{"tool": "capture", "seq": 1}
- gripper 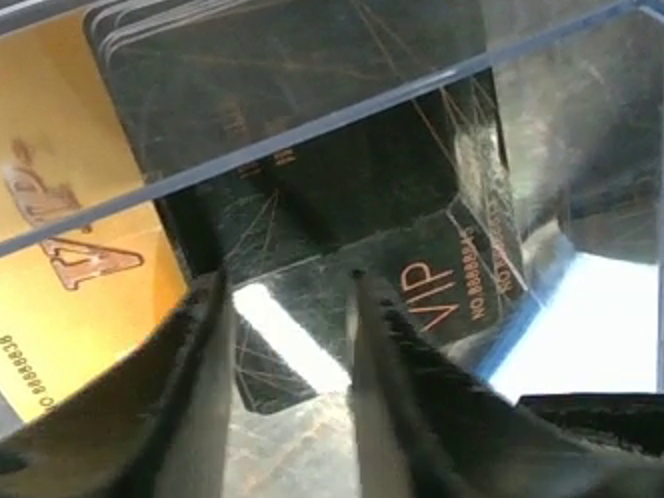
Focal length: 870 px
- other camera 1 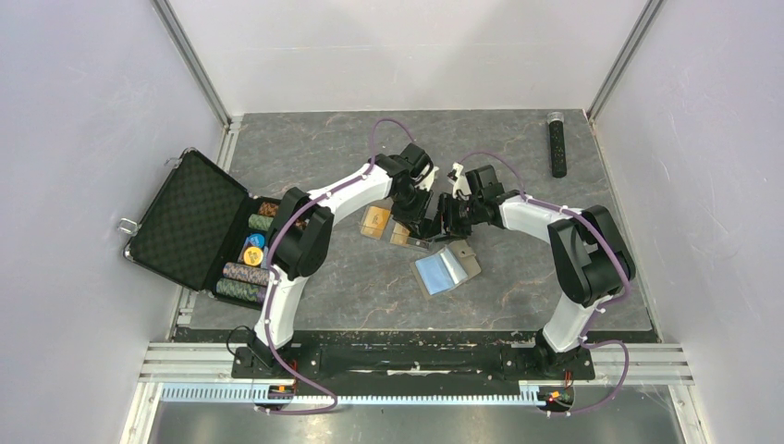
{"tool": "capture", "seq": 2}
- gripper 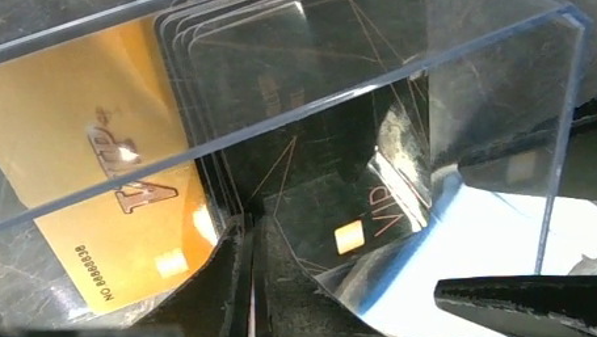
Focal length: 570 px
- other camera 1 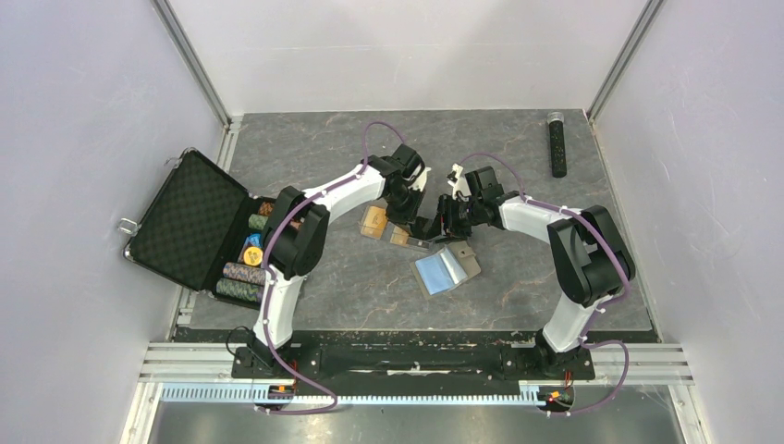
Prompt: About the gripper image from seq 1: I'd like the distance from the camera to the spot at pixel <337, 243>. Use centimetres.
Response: Approx. 15.7 cm

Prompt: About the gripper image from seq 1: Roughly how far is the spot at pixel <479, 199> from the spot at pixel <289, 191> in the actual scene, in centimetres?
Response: Approx. 3.7 cm

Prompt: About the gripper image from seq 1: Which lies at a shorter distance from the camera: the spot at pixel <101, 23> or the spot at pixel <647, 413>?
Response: The spot at pixel <647, 413>

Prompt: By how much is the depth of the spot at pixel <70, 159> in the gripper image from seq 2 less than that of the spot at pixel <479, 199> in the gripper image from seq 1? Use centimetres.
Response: 2.9 cm

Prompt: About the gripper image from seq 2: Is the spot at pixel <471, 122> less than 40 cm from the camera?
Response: Yep

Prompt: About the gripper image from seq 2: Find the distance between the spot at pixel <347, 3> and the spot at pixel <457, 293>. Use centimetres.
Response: Approx. 7.5 cm

